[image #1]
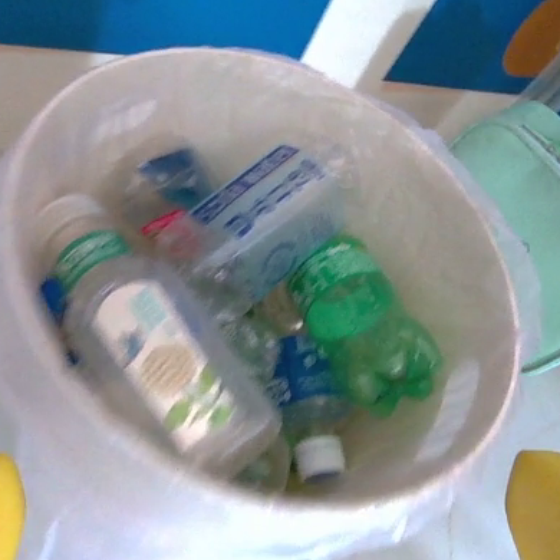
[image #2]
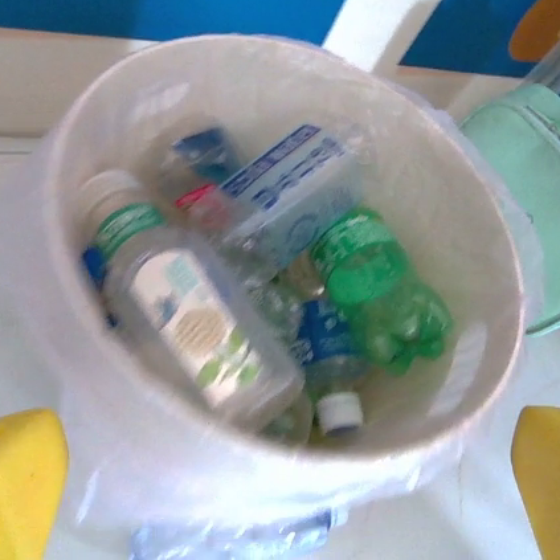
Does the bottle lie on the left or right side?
left
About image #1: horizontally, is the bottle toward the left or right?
left
